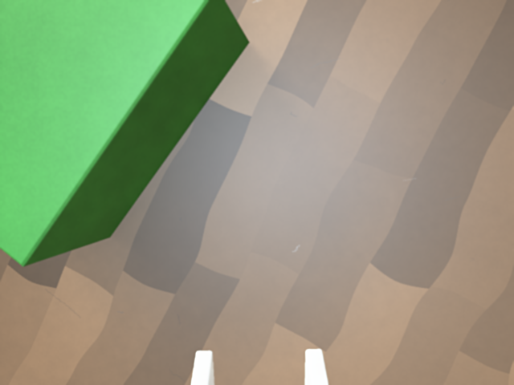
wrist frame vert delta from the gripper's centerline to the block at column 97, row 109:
up: 5.8 cm
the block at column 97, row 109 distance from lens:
12.2 cm
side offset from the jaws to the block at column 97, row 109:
left: 3.8 cm
